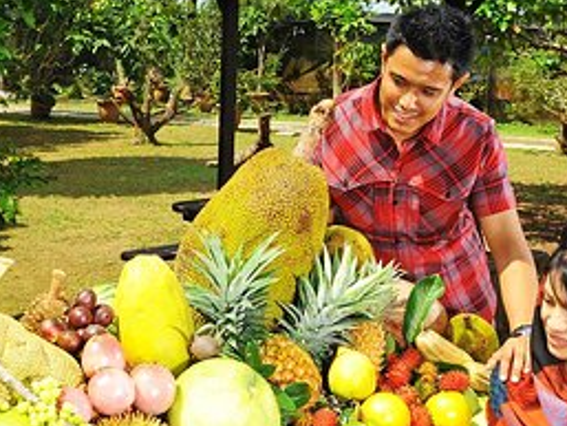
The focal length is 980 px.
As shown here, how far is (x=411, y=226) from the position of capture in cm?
345

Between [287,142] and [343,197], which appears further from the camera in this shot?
[287,142]

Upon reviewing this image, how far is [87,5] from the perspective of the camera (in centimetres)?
572

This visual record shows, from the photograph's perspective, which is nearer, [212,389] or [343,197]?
[212,389]

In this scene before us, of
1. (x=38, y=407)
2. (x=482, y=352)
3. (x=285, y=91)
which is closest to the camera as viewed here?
(x=38, y=407)

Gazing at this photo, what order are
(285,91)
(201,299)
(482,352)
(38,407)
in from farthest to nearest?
(285,91), (482,352), (201,299), (38,407)

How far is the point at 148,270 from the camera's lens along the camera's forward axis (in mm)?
2348

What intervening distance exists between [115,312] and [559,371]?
3.72 feet

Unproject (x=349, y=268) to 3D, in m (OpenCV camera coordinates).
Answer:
(0.19, 0.16, 2.77)

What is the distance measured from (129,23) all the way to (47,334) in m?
23.0

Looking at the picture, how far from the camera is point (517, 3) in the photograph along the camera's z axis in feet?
36.7

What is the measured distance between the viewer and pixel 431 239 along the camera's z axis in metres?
3.47

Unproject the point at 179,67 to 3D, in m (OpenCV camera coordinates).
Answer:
(-2.55, -3.53, 24.39)

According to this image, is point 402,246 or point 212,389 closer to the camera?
point 212,389

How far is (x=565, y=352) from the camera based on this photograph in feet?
7.88

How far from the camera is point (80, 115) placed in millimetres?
26555

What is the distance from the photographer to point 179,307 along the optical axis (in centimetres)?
235

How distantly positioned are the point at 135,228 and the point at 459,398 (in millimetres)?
8876

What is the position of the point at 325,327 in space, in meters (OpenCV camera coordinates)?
(0.11, 0.32, 2.68)

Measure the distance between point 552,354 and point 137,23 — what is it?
76.0ft

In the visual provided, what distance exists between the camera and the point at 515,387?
260 centimetres

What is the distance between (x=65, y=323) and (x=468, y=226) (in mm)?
1756

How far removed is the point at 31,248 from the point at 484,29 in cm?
583
